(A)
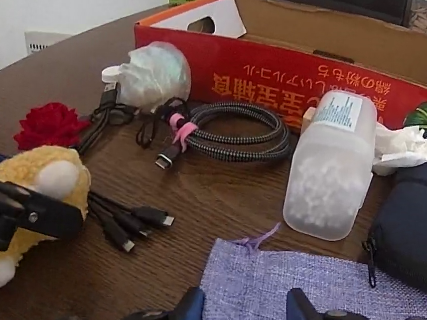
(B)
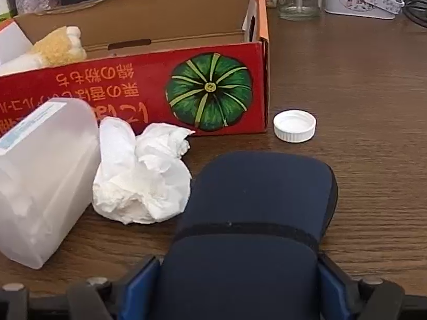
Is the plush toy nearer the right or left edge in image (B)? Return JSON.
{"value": "left"}
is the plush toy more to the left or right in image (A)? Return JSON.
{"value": "left"}
